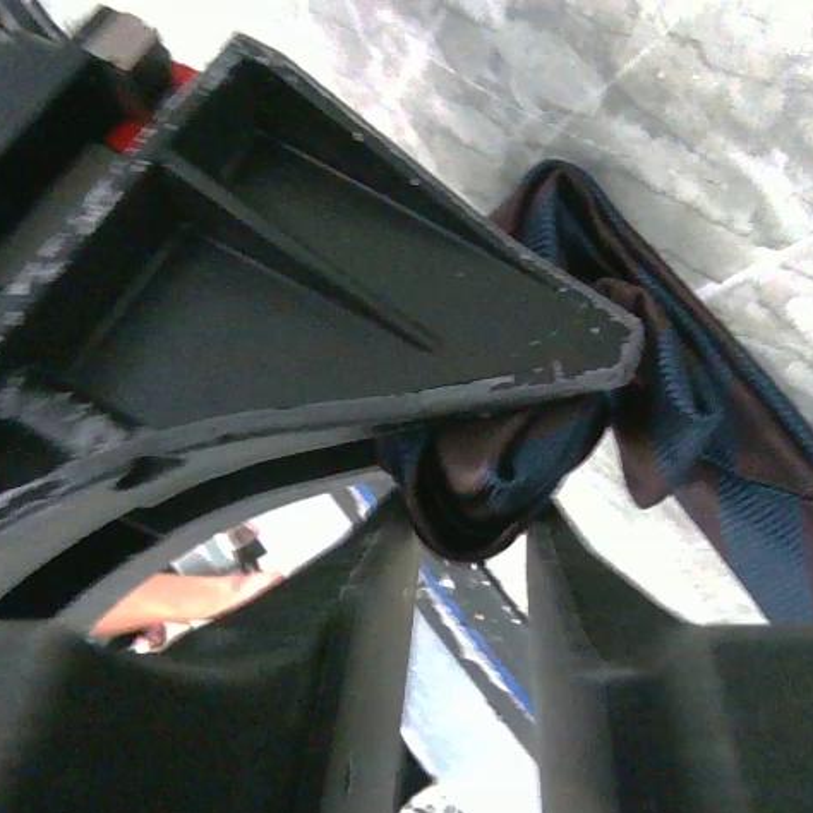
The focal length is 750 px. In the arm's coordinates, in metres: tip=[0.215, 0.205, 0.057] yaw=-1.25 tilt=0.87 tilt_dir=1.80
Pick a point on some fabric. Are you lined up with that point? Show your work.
Fabric: pixel (721, 450)
Going straight down, the gripper lands at: (631, 394)
Error right in the picture ~ 0.028 m
Error up in the picture ~ 0.010 m (measured in the arm's xy plane; from this camera angle, the point appears below the landing spot)
Picture right, in the arm's axes = (cos(yaw), sin(yaw)) = (cos(-1.25), sin(-1.25)) = (0.315, -0.949)
Picture up, in the arm's axes = (-sin(yaw), cos(yaw)) = (0.949, 0.315)
Move = error right * picture right + error up * picture up = 0.028 * (0.315, -0.949) + 0.010 * (0.949, 0.315) = (0.018, -0.023) m
Goal = tip + move = (0.215, 0.205) + (0.018, -0.023) = (0.233, 0.182) m
Length of the move = sqrt(0.018**2 + (-0.023)**2) = 0.029 m
Lined up (within 0.02 m)? 0.029 >= 0.02, so no
